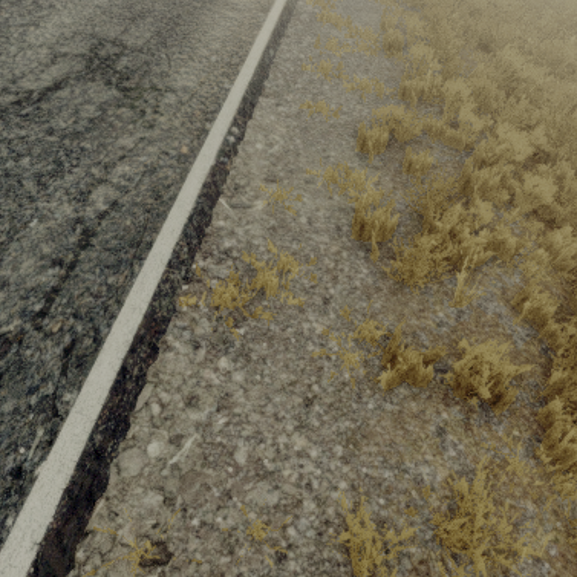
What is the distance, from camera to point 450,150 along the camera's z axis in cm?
629

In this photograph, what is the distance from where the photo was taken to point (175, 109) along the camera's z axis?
5.72 metres

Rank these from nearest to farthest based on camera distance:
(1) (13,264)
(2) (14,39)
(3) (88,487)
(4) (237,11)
(3) (88,487) → (1) (13,264) → (2) (14,39) → (4) (237,11)

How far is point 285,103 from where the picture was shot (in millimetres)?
6538

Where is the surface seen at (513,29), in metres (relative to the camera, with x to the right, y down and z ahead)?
(4.33, -4.98, 8.83)

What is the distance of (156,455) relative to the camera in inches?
129

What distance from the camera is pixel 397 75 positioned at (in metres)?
7.63

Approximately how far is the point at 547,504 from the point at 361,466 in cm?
127

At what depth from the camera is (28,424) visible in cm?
316

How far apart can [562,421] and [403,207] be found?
269 cm

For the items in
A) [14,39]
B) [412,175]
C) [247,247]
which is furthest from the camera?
[14,39]

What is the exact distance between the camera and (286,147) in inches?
230

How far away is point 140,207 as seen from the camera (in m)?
4.55

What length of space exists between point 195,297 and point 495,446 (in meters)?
2.52

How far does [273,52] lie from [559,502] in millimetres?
6877

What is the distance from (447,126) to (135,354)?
489cm

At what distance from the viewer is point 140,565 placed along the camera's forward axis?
2.86 m

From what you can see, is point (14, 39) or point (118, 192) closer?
point (118, 192)

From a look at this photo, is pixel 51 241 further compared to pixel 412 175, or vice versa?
pixel 412 175

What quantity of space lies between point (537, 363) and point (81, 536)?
361cm

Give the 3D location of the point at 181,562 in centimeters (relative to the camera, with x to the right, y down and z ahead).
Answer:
(-59, 153, 291)

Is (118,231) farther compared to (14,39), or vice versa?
(14,39)

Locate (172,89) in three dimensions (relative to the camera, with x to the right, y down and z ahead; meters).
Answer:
(-1.42, -2.47, 6.00)
